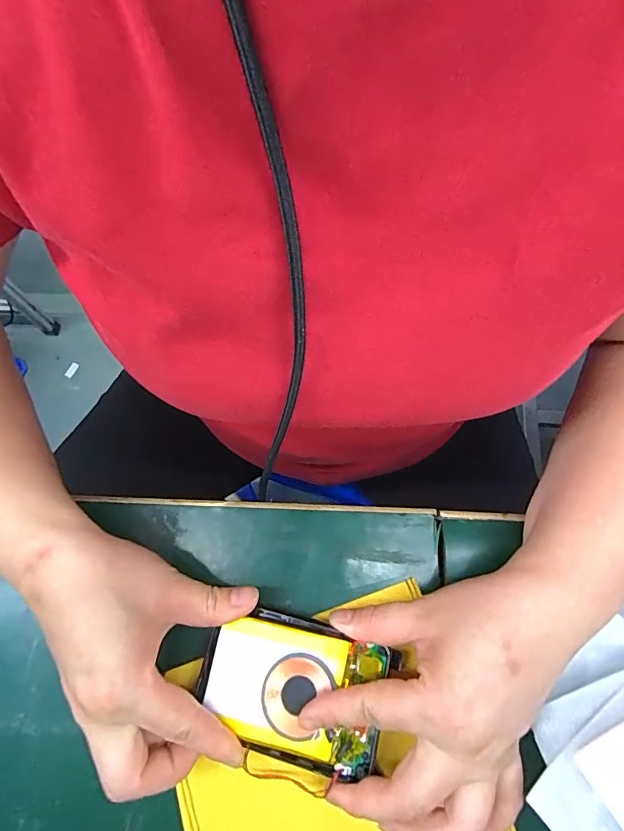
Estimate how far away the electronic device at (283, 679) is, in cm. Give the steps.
Edge pixels: (199, 679), (378, 737)
Real size ≈ 11.0 cm
Size in the image = sqrt((378 - 199)^2 + (737 - 679)^2) = 188 px
Focal length ≈ 440 px
Depth = focal length * real size / size in the image = 440 * 11.0 / 188 = 25.7 cm
